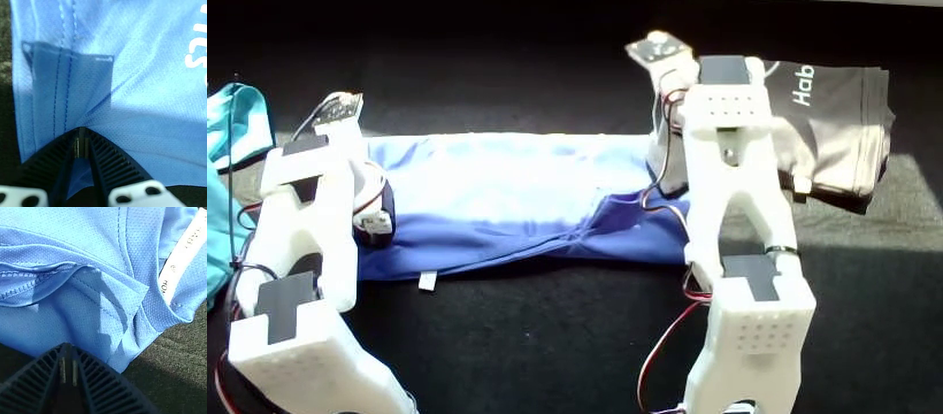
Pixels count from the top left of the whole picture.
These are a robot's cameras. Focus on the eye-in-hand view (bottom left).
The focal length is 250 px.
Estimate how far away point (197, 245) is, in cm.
13.9
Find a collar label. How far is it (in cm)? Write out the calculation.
Location: (183, 250)
Edges: (172, 249), (192, 261)
Span in the image = √((192 - 172)² + (261 - 249)²) = 23 px
True span ≈ 1.3 cm
Depth = focal length × true span / span in the image = 250 × 1.3 / 23 = 14.1 cm
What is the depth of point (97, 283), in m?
0.144
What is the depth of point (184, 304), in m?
0.147
